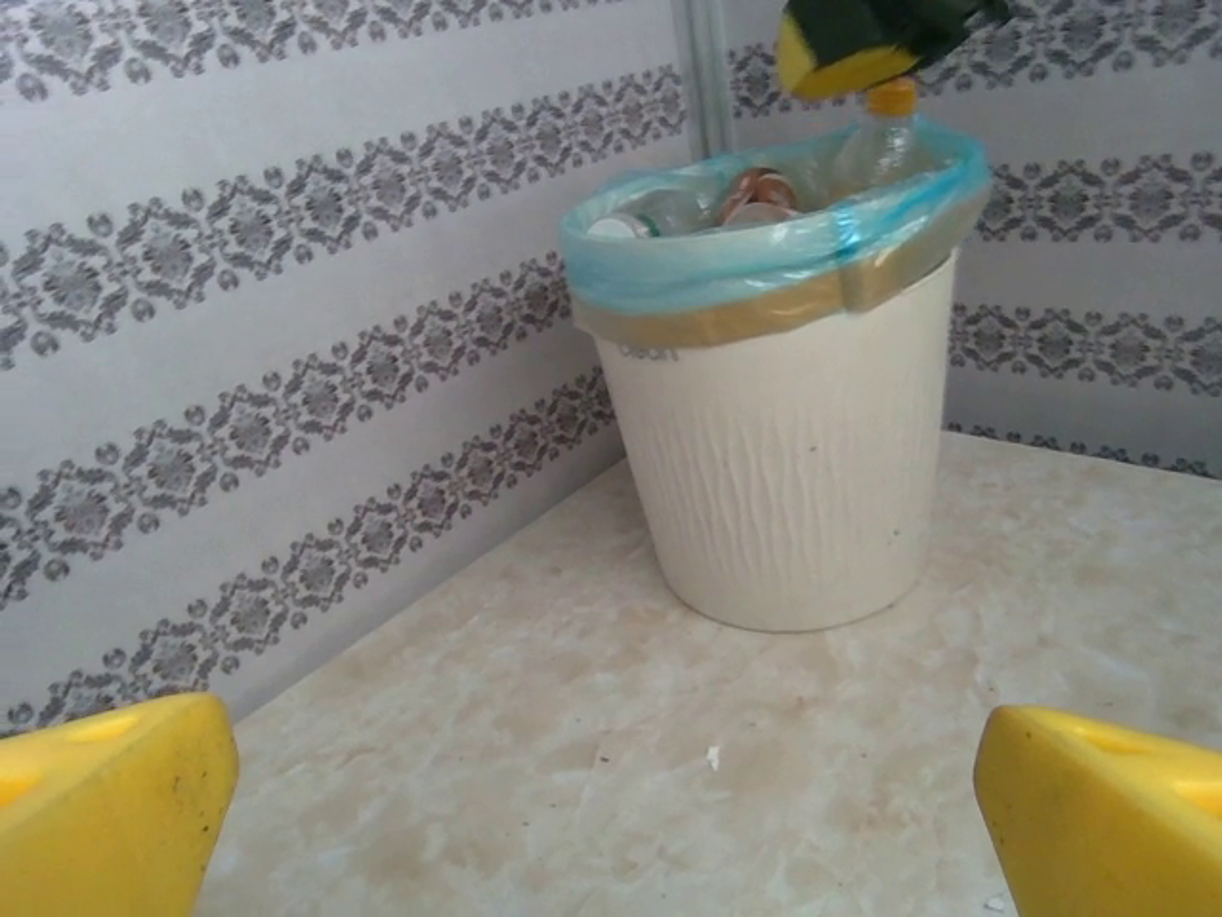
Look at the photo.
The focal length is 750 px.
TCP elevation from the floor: 31.7 cm
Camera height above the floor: 39.1 cm
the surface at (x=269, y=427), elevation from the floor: 19.9 cm
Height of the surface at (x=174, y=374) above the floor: 26.2 cm
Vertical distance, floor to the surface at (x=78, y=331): 30.9 cm
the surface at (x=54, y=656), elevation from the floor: 12.1 cm
